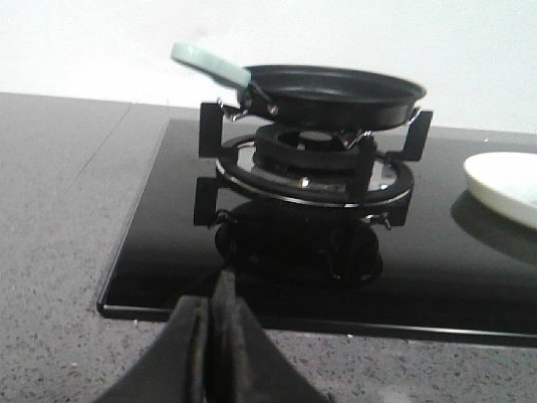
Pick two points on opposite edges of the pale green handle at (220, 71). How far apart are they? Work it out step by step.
Actual span: about 6.1 cm
Opposite edges: (171, 48), (248, 84)
Span in the image = sqrt((248 - 171)^2 + (84 - 48)^2) = 85 px
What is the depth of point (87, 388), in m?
0.201
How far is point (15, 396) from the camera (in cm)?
19.4
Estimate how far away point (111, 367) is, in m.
0.213
